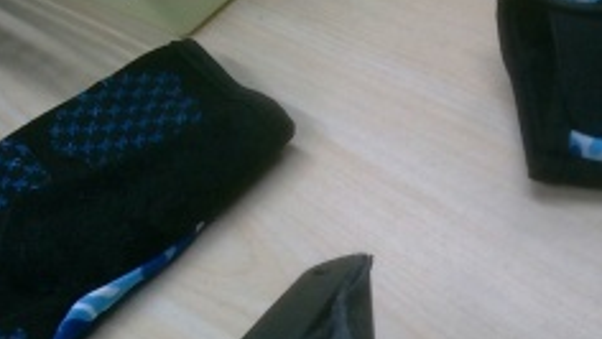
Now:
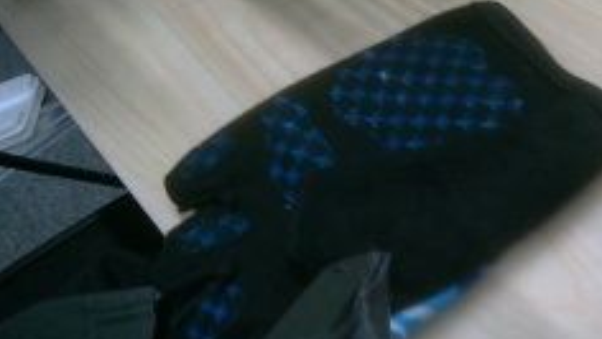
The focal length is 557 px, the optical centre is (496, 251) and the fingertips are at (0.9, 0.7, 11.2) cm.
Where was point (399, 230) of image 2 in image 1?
[81, 228]
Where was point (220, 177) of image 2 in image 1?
out of view
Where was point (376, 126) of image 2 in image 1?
[88, 152]
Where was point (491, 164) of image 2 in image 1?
[161, 165]
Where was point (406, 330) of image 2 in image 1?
[93, 306]
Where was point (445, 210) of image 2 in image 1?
[122, 206]
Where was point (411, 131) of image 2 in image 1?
[116, 151]
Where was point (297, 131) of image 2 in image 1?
[19, 167]
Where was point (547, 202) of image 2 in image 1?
[221, 190]
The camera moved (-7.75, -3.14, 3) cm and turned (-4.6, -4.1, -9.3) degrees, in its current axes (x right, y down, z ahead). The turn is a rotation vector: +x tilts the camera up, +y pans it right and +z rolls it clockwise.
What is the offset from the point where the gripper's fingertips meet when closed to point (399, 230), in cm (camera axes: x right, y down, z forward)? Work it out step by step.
Match in image 1: (81, 228)
Lens distortion: small
Corrected for the turn = (81, 228) rotated by (4.6, 4.1, 9.3) degrees = (148, 124)
Shift in x = 148 - 399 = -251 px
Pixels from centre = 148 - 496 = -348 px
Depth = (focal length * move right - pixels from centre * move ahead) / shift = (557 * (-7.75) - (-348) * 3) / (-251) = (-4316.75 - (-1044)) / (-251) = -3272.75 / (-251) = 13.0 cm
Right of the camera = (x - centre x) * depth / focal length = (399 - 496) * 13.0 / 557 = -2.3 cm
Down from the camera = (y - centre y) * depth / focal length = (230 - 251) * 13.0 / 557 = -0.5 cm
Offset = (right, down, depth) - fingertips = (-2.3, -0.5, 13.0) - (0.9, 0.7, 11.2) = (-3.2, -1.2, 1.8) cm
Between the fingers? no
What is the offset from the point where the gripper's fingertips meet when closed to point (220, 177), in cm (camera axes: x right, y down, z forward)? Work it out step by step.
Match in image 1: out of view, so can't triangulate
Depth by eye ~ 15.2 cm
Right of the camera = (x - centre x) * depth / focal length = (220 - 496) * 15.2 / 557 = -7.5 cm
Down from the camera = (y - centre y) * depth / focal length = (177 - 251) * 15.2 / 557 = -2.0 cm
Offset = (right, down, depth) - fingertips = (-7.5, -2.0, 15.2) - (0.9, 0.7, 11.2) = (-8.4, -2.7, 4.0) cm
Between the fingers? no
